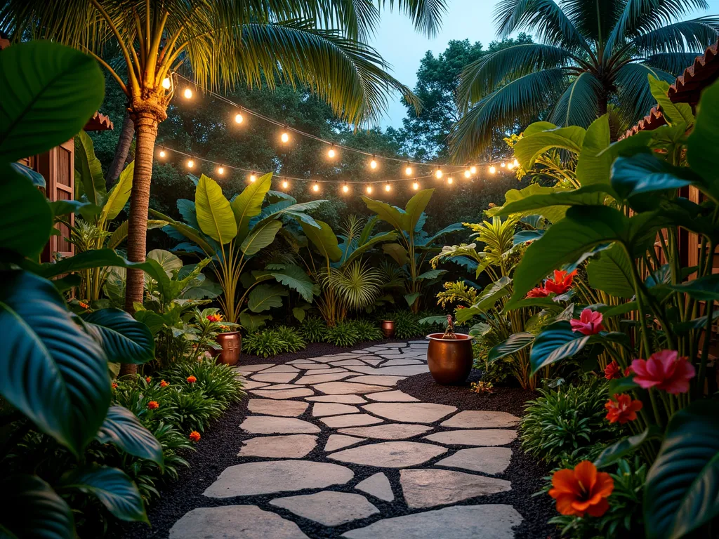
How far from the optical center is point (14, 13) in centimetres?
335

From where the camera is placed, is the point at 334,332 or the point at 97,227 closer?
the point at 97,227

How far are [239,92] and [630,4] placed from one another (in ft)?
24.3

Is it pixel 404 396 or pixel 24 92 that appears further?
pixel 404 396

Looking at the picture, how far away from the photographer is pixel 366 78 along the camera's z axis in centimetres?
500

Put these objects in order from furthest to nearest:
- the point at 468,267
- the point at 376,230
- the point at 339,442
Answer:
the point at 376,230 > the point at 468,267 > the point at 339,442

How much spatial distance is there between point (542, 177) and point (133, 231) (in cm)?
1041

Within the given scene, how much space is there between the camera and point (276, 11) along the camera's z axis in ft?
12.0

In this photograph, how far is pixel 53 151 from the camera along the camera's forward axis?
13.1 ft

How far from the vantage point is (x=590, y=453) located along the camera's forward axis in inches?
83.2

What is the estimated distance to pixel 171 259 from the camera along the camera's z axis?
5055 millimetres

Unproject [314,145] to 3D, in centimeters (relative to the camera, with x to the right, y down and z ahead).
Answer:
(-103, -287, 1119)

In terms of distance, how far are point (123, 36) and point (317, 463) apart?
4.39m

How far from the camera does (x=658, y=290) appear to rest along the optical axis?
1528 mm

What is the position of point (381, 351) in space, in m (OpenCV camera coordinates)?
(0.29, 1.10, 6.41)

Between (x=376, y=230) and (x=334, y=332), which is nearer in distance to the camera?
(x=334, y=332)

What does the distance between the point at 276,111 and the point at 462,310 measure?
8.64 metres

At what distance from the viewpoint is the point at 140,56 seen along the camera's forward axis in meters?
3.44

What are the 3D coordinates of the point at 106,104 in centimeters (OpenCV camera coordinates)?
(-483, -314, 920)

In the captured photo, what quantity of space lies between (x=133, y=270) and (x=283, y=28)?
2.61 m

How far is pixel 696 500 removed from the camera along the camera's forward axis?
95cm

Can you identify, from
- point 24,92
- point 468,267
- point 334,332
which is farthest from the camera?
point 468,267

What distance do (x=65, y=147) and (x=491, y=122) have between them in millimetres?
6456
